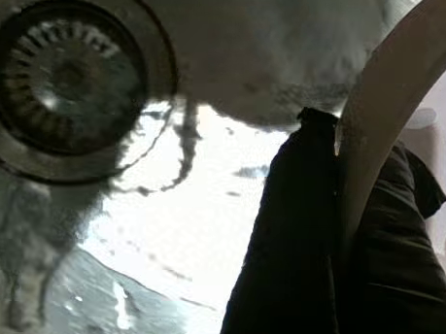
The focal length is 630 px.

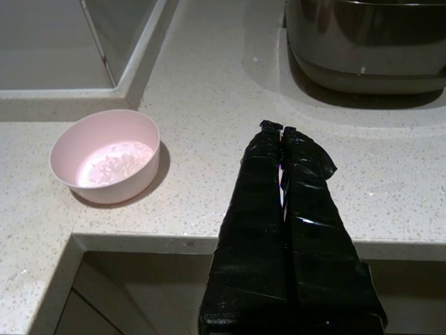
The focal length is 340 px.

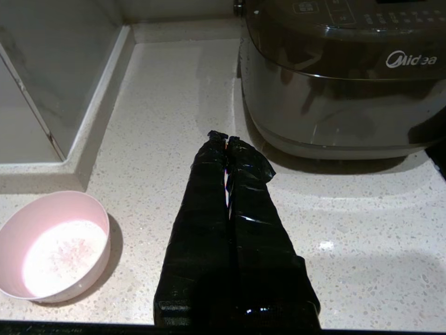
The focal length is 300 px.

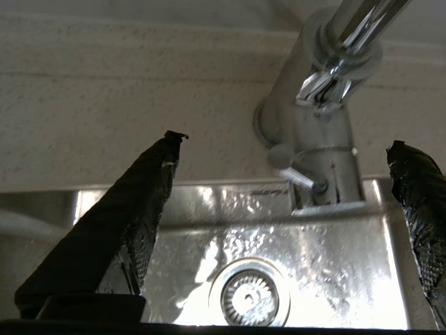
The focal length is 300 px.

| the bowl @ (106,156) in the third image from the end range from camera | 44.0 cm |
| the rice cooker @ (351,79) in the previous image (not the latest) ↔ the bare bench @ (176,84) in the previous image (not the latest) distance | 33.7 cm |
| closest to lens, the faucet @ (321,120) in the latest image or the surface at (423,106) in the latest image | The faucet @ (321,120) in the latest image |
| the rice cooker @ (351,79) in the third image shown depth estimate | 28.6 cm |
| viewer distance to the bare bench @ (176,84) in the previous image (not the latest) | 54.5 cm |
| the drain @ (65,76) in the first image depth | 35.8 cm |
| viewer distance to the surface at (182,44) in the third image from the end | 61.1 cm |
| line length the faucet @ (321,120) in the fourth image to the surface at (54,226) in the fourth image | 30.8 cm |
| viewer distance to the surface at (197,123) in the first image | 37.2 cm |
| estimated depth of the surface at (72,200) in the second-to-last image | 33.4 cm |
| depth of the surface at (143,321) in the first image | 38.7 cm |
